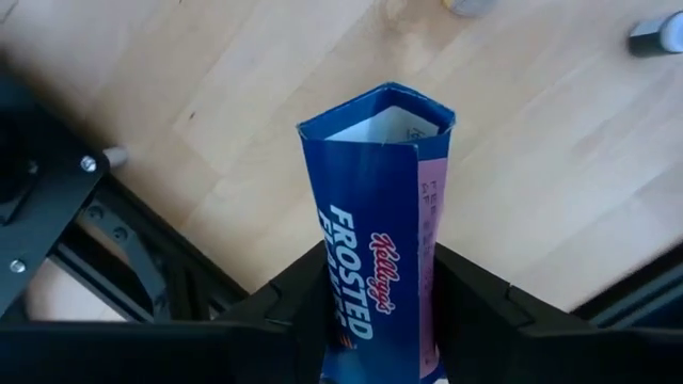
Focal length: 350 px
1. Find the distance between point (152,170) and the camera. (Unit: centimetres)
23.9 cm
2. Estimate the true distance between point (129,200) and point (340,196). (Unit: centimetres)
22.6 cm
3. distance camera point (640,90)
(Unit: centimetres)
18.9 cm
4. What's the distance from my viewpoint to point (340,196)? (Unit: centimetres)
7.4 cm
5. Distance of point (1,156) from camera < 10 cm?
no
